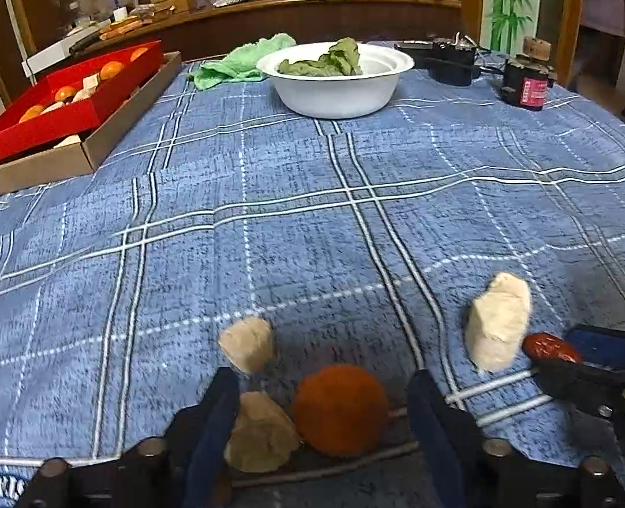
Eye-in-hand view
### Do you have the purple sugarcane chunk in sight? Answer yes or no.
No.

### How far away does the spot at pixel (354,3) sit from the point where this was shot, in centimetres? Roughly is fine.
About 60 cm.

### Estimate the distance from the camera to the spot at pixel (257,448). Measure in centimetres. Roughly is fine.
About 11 cm.

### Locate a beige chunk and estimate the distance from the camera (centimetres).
(260,432), 11 cm

